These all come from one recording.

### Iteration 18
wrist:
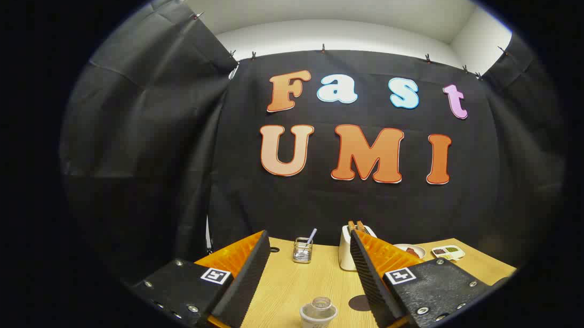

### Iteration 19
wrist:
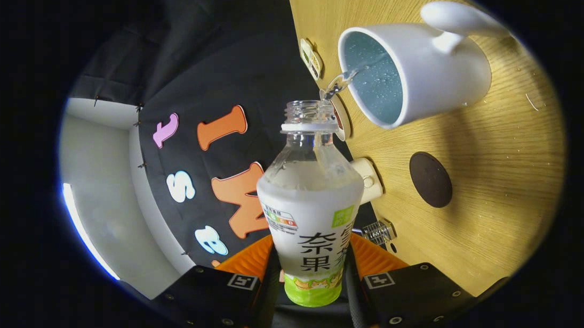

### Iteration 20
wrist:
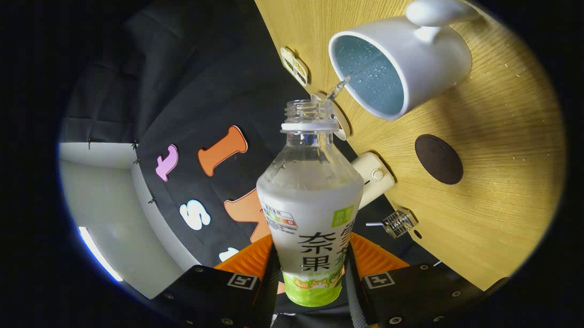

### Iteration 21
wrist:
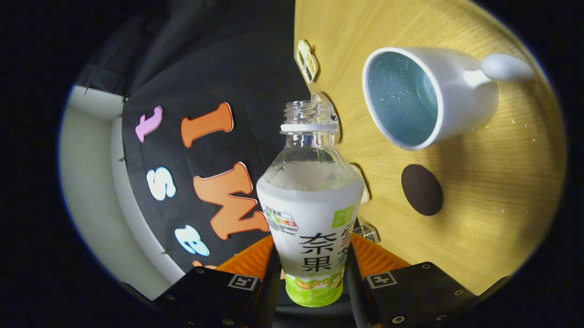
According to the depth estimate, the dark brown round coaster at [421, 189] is 0.216 metres from the camera.
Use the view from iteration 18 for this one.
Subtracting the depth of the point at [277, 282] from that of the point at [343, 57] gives 0.476 metres.
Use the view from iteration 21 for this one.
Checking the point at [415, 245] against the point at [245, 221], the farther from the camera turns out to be the point at [245, 221].
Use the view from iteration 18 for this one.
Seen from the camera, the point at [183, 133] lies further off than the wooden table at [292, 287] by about 0.360 metres.
